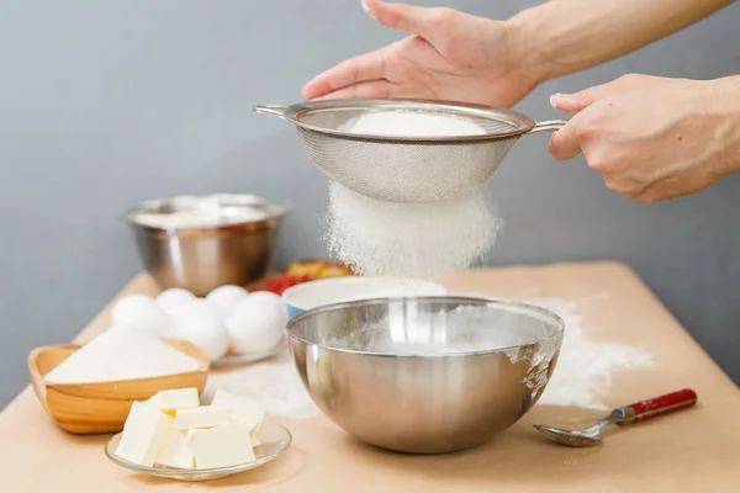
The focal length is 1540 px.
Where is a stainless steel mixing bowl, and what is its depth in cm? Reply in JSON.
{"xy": [426, 367], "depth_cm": 114.7}
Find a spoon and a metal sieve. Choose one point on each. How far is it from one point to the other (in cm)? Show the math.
Spoon: pixel (622, 418), depth ~ 125.9 cm
Metal sieve: pixel (405, 152), depth ~ 124.5 cm
Difference in the image plane ~ 28.1 cm
Depth difference = 125.9 - 124.5 = 1.4 cm
Distance = sqrt(difference in the image plane**2 + depth difference**2) = sqrt(28.1**2 + 1.4**2) = 28.1 cm
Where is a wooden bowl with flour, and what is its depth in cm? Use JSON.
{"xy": [104, 395], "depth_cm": 122.7}
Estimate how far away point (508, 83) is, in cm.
151.2
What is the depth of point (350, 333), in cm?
131.6
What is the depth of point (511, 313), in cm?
131.0
